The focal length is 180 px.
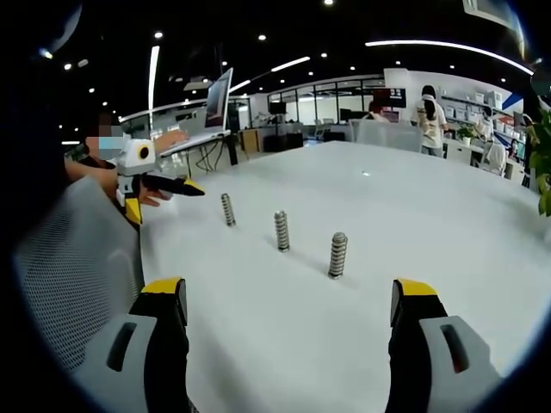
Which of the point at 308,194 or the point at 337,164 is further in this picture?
the point at 337,164

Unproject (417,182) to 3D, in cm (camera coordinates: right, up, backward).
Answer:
(39.2, 5.9, -42.6)

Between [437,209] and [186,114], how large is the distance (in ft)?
19.800

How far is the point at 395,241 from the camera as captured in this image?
227mm

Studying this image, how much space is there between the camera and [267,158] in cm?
82.2

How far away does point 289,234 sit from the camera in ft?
0.906

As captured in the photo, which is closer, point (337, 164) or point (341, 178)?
point (341, 178)

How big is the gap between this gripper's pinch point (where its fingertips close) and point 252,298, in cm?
7.1

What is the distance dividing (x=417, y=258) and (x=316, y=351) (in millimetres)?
175

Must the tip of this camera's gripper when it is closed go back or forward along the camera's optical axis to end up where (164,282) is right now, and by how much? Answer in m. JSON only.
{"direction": "back", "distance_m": 0.043}

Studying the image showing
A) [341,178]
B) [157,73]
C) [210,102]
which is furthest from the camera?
[157,73]

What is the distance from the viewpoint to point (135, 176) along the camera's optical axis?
0.848ft

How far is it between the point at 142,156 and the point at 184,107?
5764 millimetres

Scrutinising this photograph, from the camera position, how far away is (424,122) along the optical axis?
1731mm

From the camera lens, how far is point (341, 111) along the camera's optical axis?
4506mm

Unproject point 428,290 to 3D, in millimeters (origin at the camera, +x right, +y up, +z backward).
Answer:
(80, -48, -68)

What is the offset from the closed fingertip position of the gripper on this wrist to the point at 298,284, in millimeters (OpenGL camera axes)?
(12, -28, -61)

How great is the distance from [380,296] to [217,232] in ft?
0.854

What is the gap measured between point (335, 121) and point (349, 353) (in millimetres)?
5744

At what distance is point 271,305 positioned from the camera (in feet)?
0.533

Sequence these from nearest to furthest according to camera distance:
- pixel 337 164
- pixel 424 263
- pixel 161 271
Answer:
pixel 424 263, pixel 161 271, pixel 337 164

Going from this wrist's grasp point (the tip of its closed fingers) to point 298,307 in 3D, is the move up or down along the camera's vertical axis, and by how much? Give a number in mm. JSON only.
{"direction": "down", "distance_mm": 41}

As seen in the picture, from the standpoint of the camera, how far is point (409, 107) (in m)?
3.016

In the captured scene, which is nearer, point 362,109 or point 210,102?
point 210,102

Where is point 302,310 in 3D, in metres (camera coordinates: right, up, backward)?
(0.019, -0.104, -0.155)

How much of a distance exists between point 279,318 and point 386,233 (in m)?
0.200

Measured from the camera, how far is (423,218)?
0.880 ft
